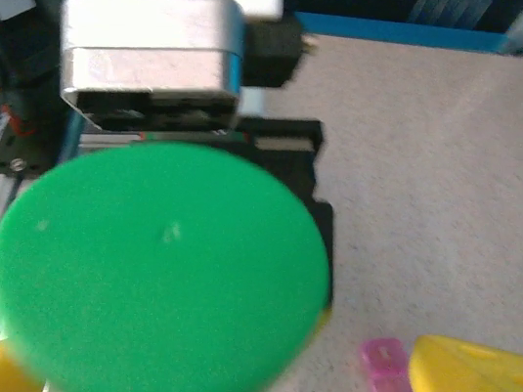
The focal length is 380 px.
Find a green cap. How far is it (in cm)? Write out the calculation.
Position in the image: (137, 268)
Edge pixels: (6, 331), (317, 230)
Span in pixels = √((317 - 6)² + (331 - 230)²) = 327 px
True span ≈ 3.9 cm
Distance = focal length × true span / span in pixels = 380 × 3.9 / 327 = 4.5 cm
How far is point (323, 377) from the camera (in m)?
0.355
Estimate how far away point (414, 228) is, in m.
0.452
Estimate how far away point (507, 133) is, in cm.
55.2
